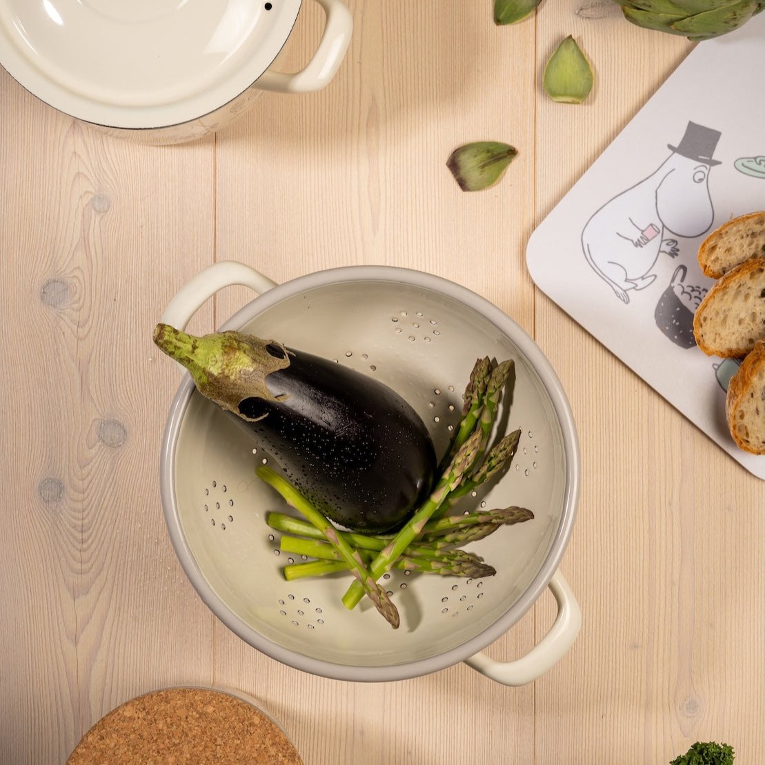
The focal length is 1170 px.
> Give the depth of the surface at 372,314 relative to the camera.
Estimated at 0.70 meters.
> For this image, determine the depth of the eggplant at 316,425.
Looks like 0.65 meters.
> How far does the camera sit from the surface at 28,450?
0.79 meters, roughly.
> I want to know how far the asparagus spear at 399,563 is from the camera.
Roughly 0.70 meters from the viewpoint.
